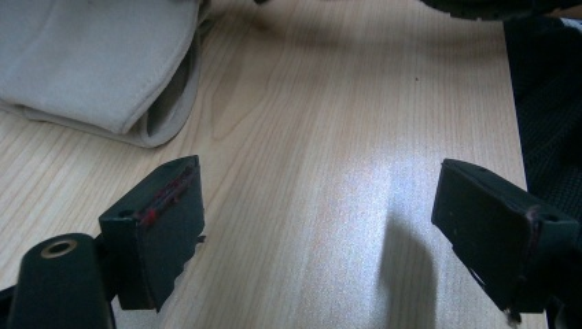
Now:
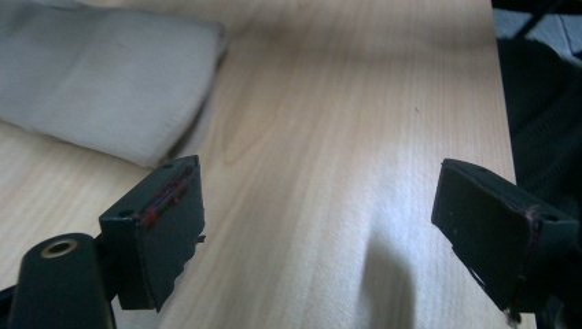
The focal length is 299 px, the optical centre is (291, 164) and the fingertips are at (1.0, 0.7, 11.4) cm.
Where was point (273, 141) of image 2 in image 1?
[265, 115]
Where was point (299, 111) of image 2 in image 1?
[291, 84]
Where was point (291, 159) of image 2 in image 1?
[284, 134]
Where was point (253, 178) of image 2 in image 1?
[243, 154]
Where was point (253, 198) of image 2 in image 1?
[244, 175]
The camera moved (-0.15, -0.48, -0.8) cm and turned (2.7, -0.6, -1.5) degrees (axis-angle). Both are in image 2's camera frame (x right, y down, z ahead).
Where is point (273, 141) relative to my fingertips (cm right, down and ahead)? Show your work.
Match in image 1: (265, 115)
Lens distortion: small
Corrected for the turn = (265, 115) rotated by (-2.7, 0.6, 1.5) degrees = (269, 129)
Disparity in y = 129 - 141 = -12 px
Pixels from centre = 129 - 164 = -35 px
Depth = (focal length * move down - pixels from centre * move ahead) / disparity = (299 * (-0.48) - (-35) * (-0.8)) / (-12) = (-143.52 - 28) / (-12) = -171.52 / (-12) = 14.3 cm
Right of the camera = (x - centre x) * depth / focal length = (273 - 291) * 14.3 / 299 = -0.9 cm
Down from the camera = (y - centre y) * depth / focal length = (141 - 164) * 14.3 / 299 = -1.1 cm
From the fingertips = (right, down, depth) - fingertips = (-0.9, -1.1, 14.3) - (1.0, 0.7, 11.4) = (-1.9, -1.8, 2.9) cm
Would closing now pinch that exact spot? no
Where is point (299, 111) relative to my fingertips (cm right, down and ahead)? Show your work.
Match in image 1: (291, 84)
Lens distortion: small
Corrected for the turn = (291, 84) rotated by (-2.7, 0.6, 1.5) degrees = (296, 99)
Disparity in y = 99 - 111 = -12 px
Pixels from centre = 99 - 164 = -65 px
Depth = (focal length * move down - pixels from centre * move ahead) / disparity = (299 * (-0.48) - (-65) * (-0.8)) / (-12) = (-143.52 - 52) / (-12) = -195.52 / (-12) = 16.3 cm
Right of the camera = (x - centre x) * depth / focal length = (299 - 291) * 16.3 / 299 = 0.4 cm
Down from the camera = (y - centre y) * depth / focal length = (111 - 164) * 16.3 / 299 = -2.9 cm
From the fingertips = (right, down, depth) - fingertips = (0.4, -2.9, 16.3) - (1.0, 0.7, 11.4) = (-0.6, -3.6, 4.9) cm
Would closing now pinch that exact spot? no
